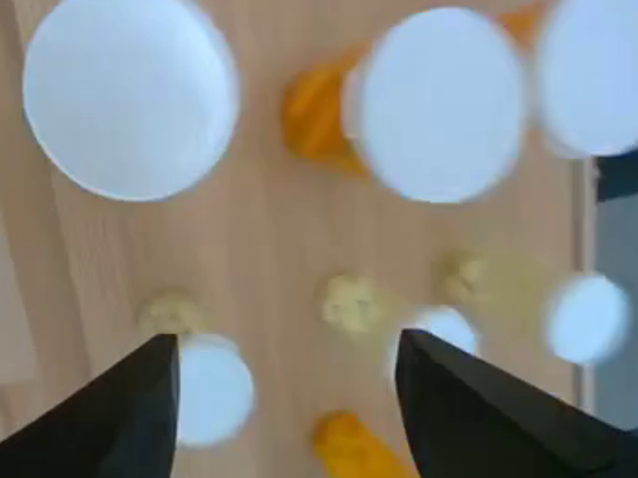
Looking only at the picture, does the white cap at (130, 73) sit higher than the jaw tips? Yes
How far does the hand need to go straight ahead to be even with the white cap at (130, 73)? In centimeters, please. 3.0 cm
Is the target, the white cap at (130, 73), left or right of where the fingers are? Left
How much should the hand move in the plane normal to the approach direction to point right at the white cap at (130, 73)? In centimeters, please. 3.2 cm left; 4.8 cm up
